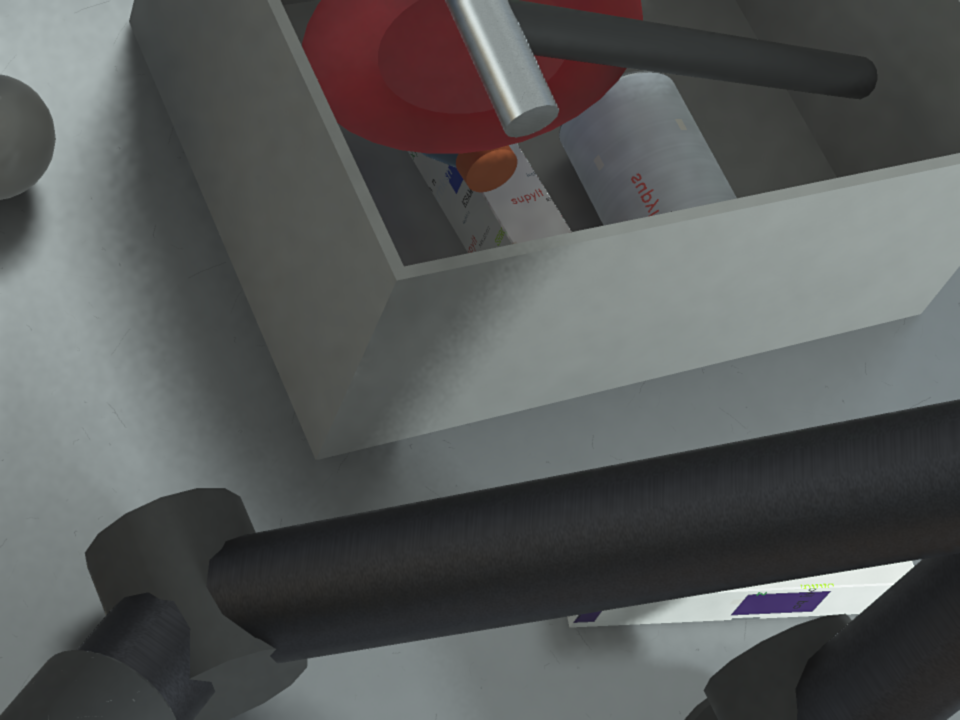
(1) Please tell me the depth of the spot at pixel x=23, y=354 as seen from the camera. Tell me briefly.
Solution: About 1.157 m.
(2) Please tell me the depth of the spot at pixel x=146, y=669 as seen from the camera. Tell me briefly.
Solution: About 0.981 m.
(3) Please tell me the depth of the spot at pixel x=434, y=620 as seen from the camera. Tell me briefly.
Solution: About 0.976 m.
